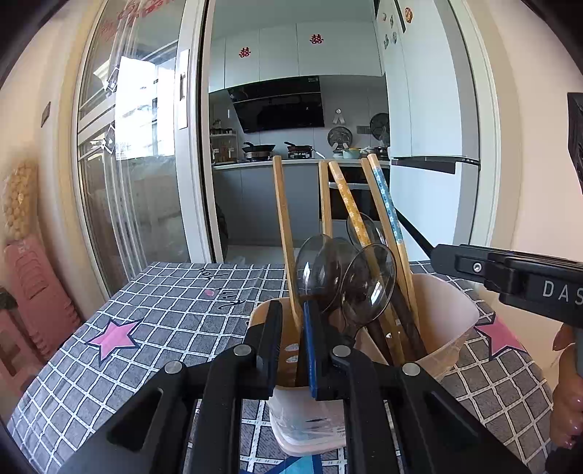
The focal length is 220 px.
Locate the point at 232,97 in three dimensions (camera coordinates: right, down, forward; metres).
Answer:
(-0.633, -1.554, 1.859)

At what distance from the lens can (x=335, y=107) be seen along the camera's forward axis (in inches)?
76.35

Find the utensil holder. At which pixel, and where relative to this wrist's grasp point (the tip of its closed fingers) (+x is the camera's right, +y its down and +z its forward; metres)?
[448,328], offset (0.127, 0.030, 0.015)

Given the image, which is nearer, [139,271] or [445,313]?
[445,313]

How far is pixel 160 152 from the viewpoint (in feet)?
1.566

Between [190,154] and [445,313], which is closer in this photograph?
[445,313]

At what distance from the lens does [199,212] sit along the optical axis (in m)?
0.499

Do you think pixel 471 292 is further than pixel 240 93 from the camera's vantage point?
No

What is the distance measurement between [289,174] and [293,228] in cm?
47.0

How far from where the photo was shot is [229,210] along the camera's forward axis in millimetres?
2041

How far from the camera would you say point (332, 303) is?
142 millimetres

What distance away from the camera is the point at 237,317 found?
331mm

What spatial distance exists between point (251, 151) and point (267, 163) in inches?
12.57

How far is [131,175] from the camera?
1.771 ft

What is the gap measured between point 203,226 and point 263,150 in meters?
1.719

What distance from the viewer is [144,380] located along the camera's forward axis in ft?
0.661

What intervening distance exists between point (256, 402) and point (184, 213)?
0.459 meters

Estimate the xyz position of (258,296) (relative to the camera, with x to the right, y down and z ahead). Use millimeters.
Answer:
(-62, 82, 388)
